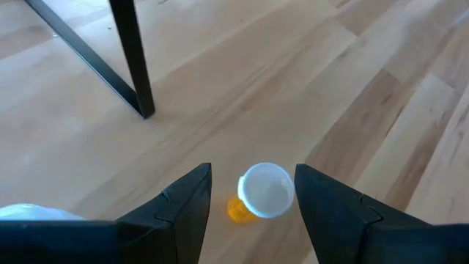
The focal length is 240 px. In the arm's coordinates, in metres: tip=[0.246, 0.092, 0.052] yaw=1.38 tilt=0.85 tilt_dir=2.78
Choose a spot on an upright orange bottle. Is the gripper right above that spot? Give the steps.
Upright orange bottle: pixel (258, 194)
Spot straight below the gripper: (254, 178)
Error right in the image ≈ 0.002 m
Error up in the image ≈ -0.007 m
Image right, in the arm's axes = (cos(yaw), sin(yaw)) = (cos(1.38), sin(1.38)) = (0.190, 0.982)
Image up, in the arm's axes = (-sin(yaw), cos(yaw)) = (-0.982, 0.190)
Move = error right × image right + error up × image up = 0.002 × (0.190, 0.982) + (-0.007) × (-0.982, 0.190) = (0.007, 0.001) m
Goal = tip + move = (0.246, 0.092) + (0.007, 0.001) = (0.253, 0.093) m
Length of the move = √(0.007² + 0.001²) = 0.007 m
Lined up (within 0.02 m)? 0.007 < 0.02, so yes
